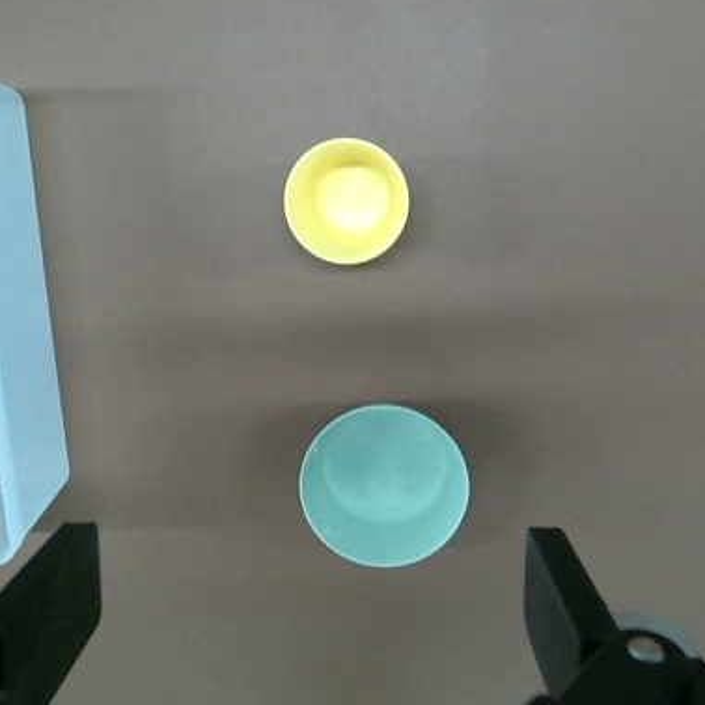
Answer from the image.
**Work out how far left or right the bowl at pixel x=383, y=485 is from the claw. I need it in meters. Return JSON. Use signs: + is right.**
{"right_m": 0.026}

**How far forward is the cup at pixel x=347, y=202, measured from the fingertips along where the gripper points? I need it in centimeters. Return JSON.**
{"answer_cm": 35.8}

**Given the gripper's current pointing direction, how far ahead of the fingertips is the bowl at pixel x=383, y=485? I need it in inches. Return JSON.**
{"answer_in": 14.7}

